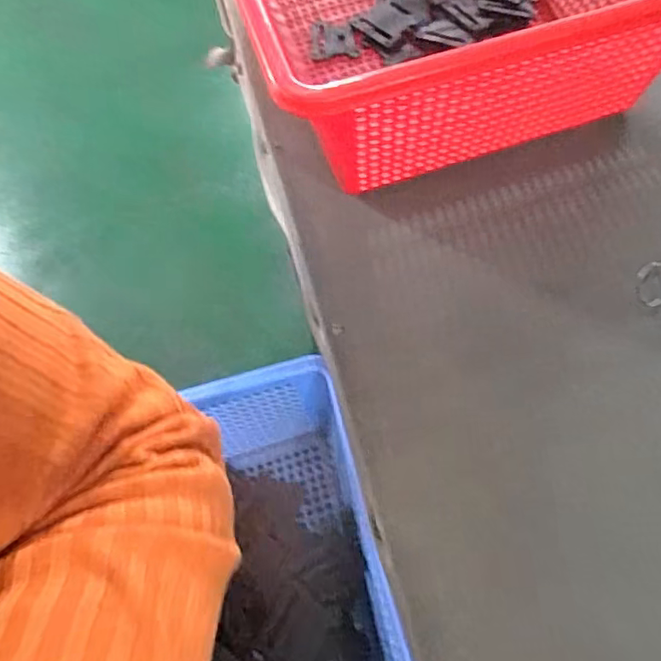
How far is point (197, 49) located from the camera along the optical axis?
1402 millimetres

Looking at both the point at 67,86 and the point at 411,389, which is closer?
the point at 411,389

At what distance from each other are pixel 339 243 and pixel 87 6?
1594mm

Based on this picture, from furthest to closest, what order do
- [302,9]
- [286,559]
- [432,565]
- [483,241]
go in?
1. [302,9]
2. [286,559]
3. [483,241]
4. [432,565]

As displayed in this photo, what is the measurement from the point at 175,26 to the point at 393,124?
4.458ft

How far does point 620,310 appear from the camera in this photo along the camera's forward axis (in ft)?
1.102

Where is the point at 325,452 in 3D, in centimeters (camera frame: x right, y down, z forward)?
(0.0, 9.9, 46.0)

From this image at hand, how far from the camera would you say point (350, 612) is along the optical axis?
1.328 feet

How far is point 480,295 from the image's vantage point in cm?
35.0

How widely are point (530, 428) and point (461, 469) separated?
47mm

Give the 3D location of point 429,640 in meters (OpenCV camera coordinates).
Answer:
(0.054, 0.158, 0.289)

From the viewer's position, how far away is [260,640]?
40.4 centimetres

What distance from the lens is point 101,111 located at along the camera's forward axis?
5.090 feet

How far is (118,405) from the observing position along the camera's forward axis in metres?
0.187

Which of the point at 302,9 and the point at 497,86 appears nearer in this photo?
the point at 497,86

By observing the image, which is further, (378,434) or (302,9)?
(302,9)

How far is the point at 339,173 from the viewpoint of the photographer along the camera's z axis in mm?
371

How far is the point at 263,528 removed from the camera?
436 mm

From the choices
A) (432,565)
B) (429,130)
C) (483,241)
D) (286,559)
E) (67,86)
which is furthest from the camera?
(67,86)

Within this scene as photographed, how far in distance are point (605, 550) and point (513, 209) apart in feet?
0.737

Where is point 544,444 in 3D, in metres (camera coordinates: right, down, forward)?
(0.128, 0.066, 0.313)

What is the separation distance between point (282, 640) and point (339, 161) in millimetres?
334

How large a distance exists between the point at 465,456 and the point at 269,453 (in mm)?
197
